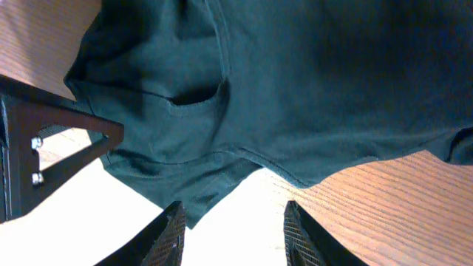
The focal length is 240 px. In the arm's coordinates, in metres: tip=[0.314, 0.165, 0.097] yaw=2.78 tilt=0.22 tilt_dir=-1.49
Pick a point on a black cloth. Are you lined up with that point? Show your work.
Black cloth: at (306, 88)
Going straight down, the gripper lands at: (246, 148)
Error right in the image ≈ 0.043 m
Error up in the image ≈ 0.047 m
Image right, in the arm's axes = (cos(yaw), sin(yaw)) = (cos(2.78), sin(2.78)) = (-0.935, 0.354)
Image up, in the arm's axes = (-sin(yaw), cos(yaw)) = (-0.354, -0.935)
Move = error right × image right + error up × image up = 0.043 × (-0.935, 0.354) + 0.047 × (-0.354, -0.935) = (-0.057, -0.029) m
Target = tip + move = (0.314, 0.165) + (-0.057, -0.029) = (0.257, 0.136) m
Length of the move = √((-0.057)² + (-0.029)²) = 0.064 m
Lined up (within 0.02 m)? 0.064 ≥ 0.02, so no
